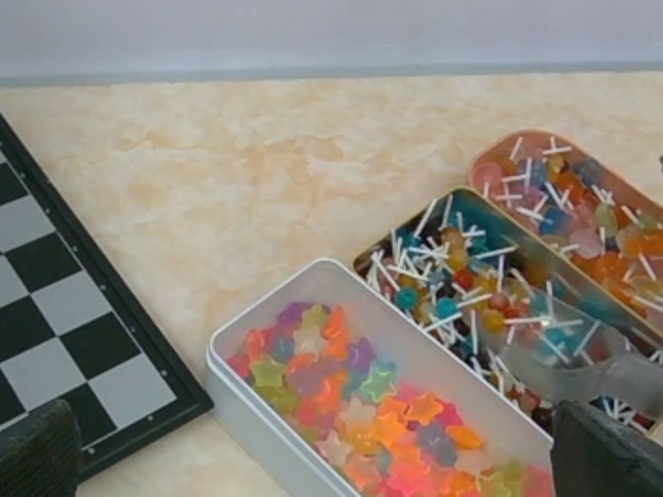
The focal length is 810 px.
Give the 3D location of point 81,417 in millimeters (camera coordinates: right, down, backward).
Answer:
(-135, 91, -429)

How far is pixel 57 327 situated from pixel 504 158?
0.320 meters

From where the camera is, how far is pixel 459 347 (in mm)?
490

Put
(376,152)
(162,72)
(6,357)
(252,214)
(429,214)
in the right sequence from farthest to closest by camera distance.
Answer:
(162,72)
(376,152)
(252,214)
(429,214)
(6,357)

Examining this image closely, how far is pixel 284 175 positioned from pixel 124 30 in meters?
0.175

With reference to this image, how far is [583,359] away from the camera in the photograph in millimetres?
496

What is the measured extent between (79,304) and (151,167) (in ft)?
0.466

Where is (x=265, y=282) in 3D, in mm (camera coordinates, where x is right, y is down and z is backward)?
(-43, 23, -531)

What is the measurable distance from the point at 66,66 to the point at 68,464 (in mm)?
565

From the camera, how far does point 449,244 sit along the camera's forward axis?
53.3cm

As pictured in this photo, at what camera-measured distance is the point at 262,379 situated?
17.92 inches

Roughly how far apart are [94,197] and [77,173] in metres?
0.027

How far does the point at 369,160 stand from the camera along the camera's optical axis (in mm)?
618

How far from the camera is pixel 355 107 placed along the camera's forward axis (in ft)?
2.147

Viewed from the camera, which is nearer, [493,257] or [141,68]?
[493,257]

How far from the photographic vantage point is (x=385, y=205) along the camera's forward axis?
0.591 metres

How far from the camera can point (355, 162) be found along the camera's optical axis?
61.6 cm

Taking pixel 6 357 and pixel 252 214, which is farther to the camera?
pixel 252 214

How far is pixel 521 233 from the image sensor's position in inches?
20.82

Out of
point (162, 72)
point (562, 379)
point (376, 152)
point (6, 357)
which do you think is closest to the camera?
point (6, 357)

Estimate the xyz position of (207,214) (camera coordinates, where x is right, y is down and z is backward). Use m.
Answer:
(-0.086, -0.023, -0.563)

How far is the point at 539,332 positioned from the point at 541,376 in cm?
3.1

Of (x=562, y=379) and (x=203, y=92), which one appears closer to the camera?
(x=562, y=379)
